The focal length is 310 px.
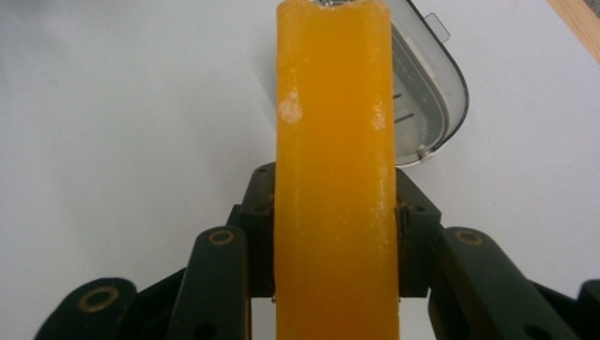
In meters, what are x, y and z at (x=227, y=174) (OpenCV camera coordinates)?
(-0.052, 0.004, 0.220)

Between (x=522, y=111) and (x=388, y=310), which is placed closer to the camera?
(x=388, y=310)

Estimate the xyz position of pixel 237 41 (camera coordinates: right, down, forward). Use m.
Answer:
(-0.050, -0.103, 0.247)

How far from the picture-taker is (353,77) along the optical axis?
78mm

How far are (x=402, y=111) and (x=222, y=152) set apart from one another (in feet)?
0.425

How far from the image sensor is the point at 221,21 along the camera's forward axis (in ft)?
0.821

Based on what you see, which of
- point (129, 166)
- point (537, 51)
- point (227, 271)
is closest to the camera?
point (227, 271)

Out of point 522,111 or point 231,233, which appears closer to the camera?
point 231,233

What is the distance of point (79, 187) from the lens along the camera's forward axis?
213 millimetres

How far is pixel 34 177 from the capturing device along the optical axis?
0.699 feet

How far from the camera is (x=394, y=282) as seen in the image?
0.075 meters

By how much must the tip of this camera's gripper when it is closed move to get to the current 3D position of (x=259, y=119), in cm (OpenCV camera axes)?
(-3.9, -4.4, 11.9)

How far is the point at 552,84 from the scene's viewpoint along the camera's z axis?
25.2 cm

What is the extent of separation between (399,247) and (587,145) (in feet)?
0.862

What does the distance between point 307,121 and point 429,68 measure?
149 mm

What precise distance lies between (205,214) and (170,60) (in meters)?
0.125

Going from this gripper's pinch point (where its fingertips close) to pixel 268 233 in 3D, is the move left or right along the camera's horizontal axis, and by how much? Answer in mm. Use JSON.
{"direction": "left", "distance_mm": 17}

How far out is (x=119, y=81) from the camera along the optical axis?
233mm

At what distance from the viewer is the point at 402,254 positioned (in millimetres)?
78

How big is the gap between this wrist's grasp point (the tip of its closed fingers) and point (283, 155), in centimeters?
3.8

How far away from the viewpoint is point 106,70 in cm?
23.5

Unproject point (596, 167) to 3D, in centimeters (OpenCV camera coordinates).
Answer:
(23.0, -0.1, 23.7)

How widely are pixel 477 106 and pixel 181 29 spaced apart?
0.245 meters

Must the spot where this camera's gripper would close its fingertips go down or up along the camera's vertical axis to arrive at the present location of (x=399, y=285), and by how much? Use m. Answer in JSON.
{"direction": "down", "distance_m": 0.023}

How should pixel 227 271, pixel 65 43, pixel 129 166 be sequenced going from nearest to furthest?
1. pixel 227 271
2. pixel 129 166
3. pixel 65 43

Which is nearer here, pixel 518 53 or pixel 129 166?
pixel 129 166

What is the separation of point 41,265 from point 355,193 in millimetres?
228
